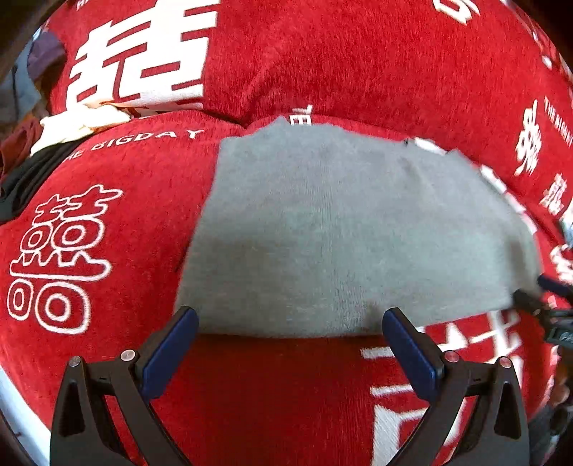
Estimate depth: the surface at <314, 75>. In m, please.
The camera is 0.262 metres from the surface at <314, 75>.

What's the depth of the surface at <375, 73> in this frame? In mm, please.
Roughly 243 millimetres from the viewpoint.

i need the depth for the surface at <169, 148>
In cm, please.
25.3 centimetres from the camera.

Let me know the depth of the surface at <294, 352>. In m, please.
It's 0.118 metres away.

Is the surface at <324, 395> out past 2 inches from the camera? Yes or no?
yes

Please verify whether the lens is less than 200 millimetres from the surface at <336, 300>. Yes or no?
yes

